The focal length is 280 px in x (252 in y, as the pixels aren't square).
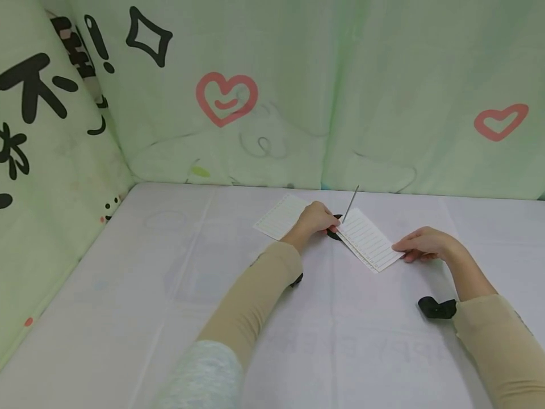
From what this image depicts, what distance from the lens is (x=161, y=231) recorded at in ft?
1.918

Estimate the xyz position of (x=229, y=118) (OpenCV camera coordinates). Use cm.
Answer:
(-8.6, -19.1, 56.0)

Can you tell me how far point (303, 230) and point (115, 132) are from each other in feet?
1.447

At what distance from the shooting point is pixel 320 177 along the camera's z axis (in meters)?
0.635

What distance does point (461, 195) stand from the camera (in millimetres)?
636

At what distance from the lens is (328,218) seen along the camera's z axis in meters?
0.521

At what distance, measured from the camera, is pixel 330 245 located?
54.3 centimetres

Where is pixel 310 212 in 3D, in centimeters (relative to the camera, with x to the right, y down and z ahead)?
(7.0, 1.7, 50.9)

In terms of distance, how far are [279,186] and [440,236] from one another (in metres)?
0.359

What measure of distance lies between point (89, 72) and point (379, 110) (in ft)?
1.766

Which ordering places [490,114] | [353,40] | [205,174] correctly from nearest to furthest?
1. [353,40]
2. [490,114]
3. [205,174]

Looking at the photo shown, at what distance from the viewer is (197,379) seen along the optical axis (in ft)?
0.807

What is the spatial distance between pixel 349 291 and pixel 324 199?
0.244 meters

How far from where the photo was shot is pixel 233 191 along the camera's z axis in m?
0.670

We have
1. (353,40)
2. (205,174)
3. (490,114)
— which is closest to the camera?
(353,40)

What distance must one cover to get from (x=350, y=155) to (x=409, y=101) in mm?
152

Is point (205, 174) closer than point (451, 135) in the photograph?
No

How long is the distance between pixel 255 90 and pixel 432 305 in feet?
1.681

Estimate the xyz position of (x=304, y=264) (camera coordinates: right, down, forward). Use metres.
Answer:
(0.061, 0.124, 0.516)

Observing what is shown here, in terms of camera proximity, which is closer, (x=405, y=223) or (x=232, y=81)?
(x=232, y=81)

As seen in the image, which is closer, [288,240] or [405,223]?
[288,240]

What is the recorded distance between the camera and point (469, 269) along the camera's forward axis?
1.292 feet

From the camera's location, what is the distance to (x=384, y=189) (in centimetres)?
64.5
